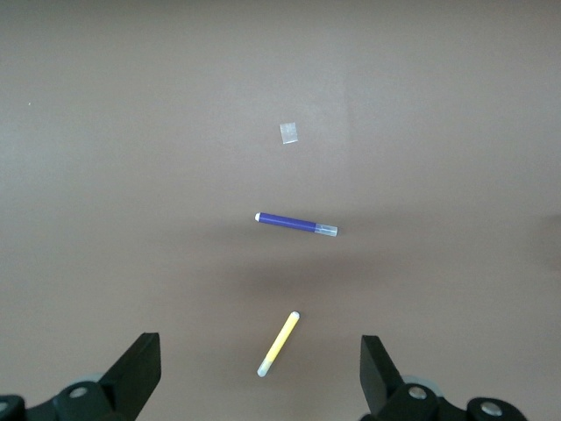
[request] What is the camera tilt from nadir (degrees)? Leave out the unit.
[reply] 10
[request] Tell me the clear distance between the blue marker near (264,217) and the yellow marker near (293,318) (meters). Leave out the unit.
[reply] 0.14
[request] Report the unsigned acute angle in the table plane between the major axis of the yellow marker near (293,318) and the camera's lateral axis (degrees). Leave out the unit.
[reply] 62
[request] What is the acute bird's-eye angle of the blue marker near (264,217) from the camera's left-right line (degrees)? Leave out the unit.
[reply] 11
